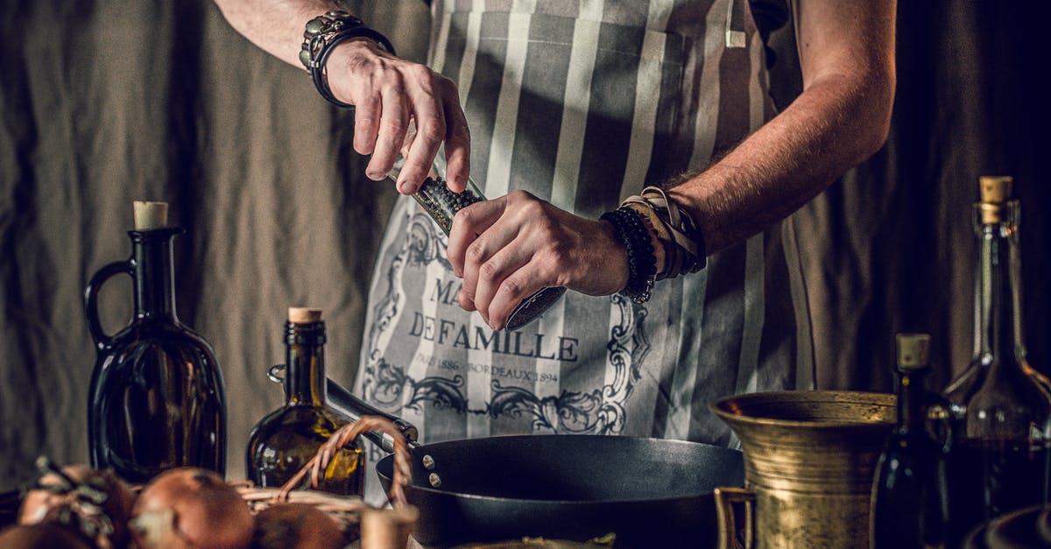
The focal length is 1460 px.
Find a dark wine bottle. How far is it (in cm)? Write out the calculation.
Location: (153, 370)
Edges: (138, 202), (159, 471)
Size in pixels = sqrt((159 - 138)**2 + (471 - 202)**2) = 270 px
Real size ~ 21.6 cm
Distance = focal length * real size / size in pixels = 1460 * 21.6 / 270 = 116.8 cm
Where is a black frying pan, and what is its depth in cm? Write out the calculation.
Location: (561, 488)
Edges: (378, 472), (741, 485)
Size in pixels = sqrt((741 - 378)**2 + (485 - 472)**2) = 363 px
Real size ~ 29.8 cm
Distance = focal length * real size / size in pixels = 1460 * 29.8 / 363 = 119.9 cm
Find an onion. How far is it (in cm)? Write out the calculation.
Location: (80, 503)
Edges: (30, 490), (128, 516)
Size in pixels = sqrt((128 - 30)**2 + (516 - 490)**2) = 101 px
Real size ~ 6.2 cm
Distance = focal length * real size / size in pixels = 1460 * 6.2 / 101 = 89.6 cm
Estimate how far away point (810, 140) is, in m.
1.536
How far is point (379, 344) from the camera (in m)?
1.743
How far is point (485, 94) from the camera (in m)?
1.685
